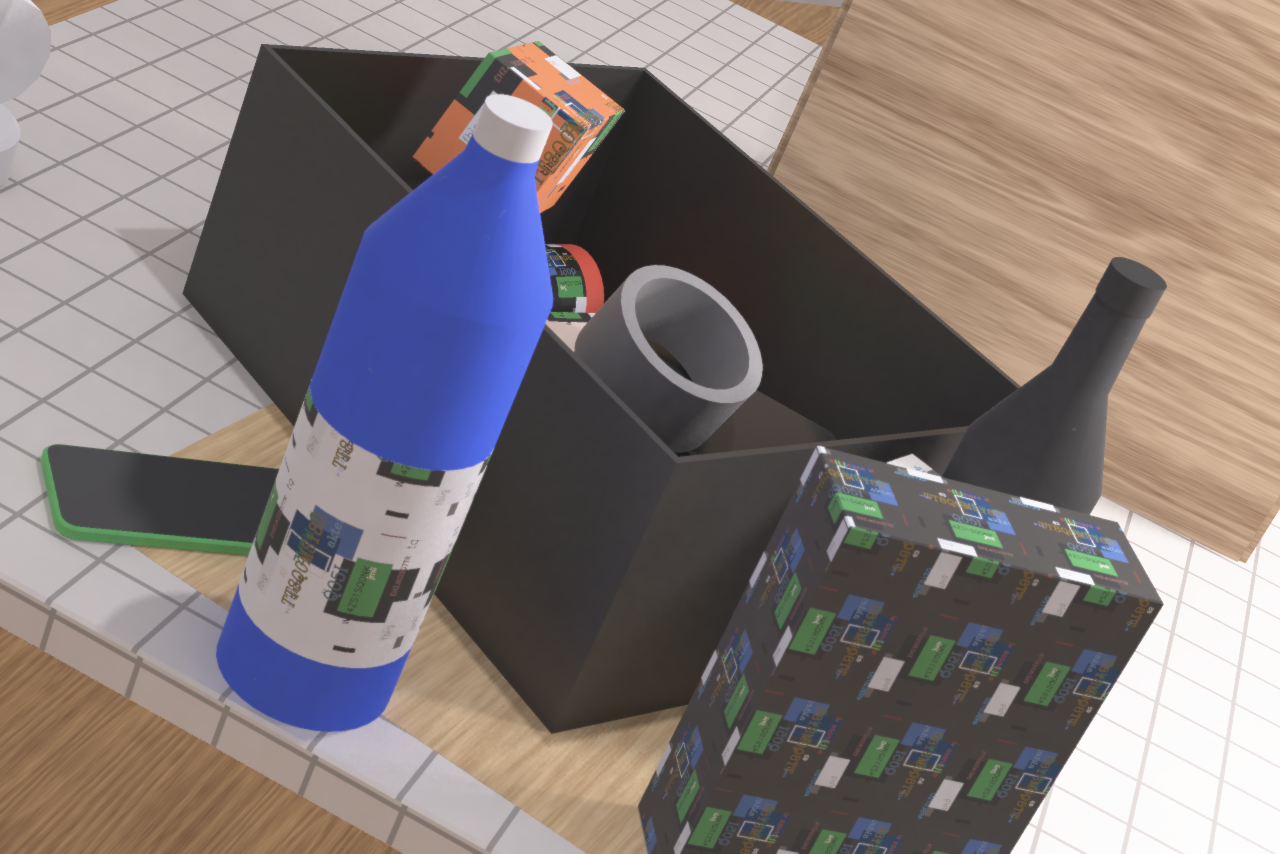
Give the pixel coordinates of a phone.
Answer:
(155, 499)

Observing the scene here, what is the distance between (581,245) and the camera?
1498 mm

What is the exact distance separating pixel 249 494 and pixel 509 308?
0.941ft

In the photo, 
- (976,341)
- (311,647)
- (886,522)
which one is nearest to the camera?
(886,522)

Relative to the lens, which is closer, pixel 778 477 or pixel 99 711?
pixel 778 477

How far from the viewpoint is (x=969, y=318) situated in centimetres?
154.4

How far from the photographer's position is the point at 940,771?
3.294 feet

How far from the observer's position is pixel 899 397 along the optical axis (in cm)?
130.1

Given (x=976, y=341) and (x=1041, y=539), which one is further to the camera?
(x=976, y=341)

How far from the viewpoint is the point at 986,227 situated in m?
1.51

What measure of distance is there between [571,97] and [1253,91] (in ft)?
1.57

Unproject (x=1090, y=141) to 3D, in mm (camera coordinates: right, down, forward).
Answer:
(303, -192, 1472)

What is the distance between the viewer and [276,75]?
1.23 meters

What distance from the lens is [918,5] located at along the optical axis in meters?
1.47

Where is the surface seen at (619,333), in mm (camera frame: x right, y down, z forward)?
(-11, -50, 1174)

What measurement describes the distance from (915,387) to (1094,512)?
30.9 centimetres

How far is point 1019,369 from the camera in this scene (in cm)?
154.9

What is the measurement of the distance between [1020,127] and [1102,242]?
9.8 cm
